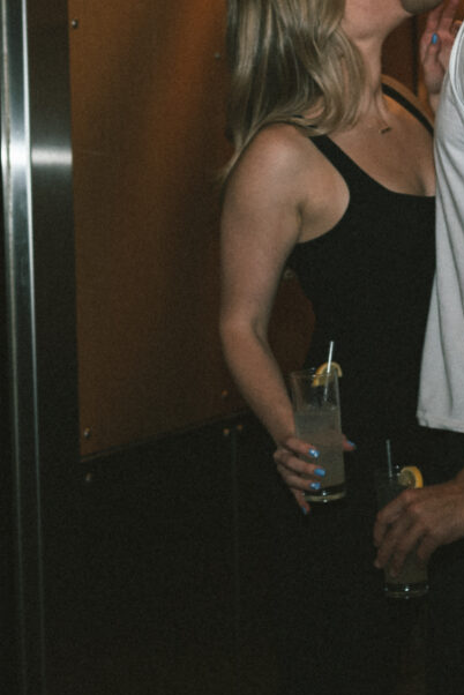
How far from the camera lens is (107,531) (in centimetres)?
210

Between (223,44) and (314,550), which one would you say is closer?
(314,550)

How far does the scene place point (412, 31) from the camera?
13.0ft

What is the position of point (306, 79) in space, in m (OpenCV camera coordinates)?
(0.12, -0.42, 2.10)

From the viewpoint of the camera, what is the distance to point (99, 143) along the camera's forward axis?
2.06m

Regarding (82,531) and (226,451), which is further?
(226,451)

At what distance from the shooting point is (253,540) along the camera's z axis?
8.51ft

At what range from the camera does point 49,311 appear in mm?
1936

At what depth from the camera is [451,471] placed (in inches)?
68.2

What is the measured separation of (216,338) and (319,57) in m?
0.60

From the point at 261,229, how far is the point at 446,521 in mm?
609

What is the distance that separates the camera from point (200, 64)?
94.3 inches

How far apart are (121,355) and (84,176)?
0.30 meters

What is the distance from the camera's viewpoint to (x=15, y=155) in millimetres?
1884

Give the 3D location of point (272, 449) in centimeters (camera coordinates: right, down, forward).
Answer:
(8, 19, 251)

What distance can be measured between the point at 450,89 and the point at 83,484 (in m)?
0.84

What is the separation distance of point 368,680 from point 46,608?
49 centimetres

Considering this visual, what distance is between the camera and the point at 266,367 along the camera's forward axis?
2.01 metres

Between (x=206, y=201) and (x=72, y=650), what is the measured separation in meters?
0.86

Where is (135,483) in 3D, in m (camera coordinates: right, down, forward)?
(-0.16, 0.22, 2.17)

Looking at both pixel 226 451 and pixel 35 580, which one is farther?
pixel 226 451
